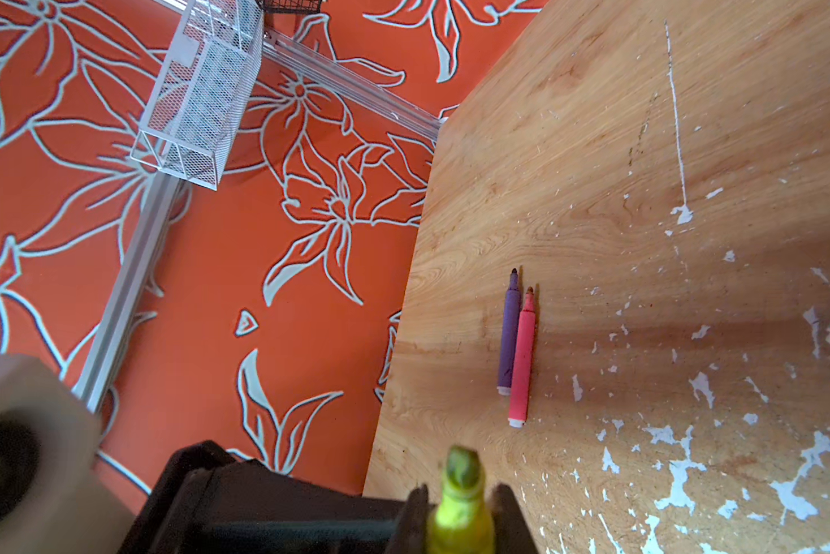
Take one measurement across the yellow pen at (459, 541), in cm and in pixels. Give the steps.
Real span ≈ 1.3 cm
Edge pixels: (426, 541), (494, 541)
Span in pixels = 494 - 426 = 68 px
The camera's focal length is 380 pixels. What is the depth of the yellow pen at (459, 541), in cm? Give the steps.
Distance from the camera = focal length * real span / span in pixels = 380 * 1.3 / 68 = 7.3 cm
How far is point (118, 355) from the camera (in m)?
0.562
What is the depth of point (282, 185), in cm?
71.3
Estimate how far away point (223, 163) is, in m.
0.611
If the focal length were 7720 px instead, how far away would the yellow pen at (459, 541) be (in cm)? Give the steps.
Distance from the camera = focal length * real span / span in pixels = 7720 * 1.3 / 68 = 147.6 cm
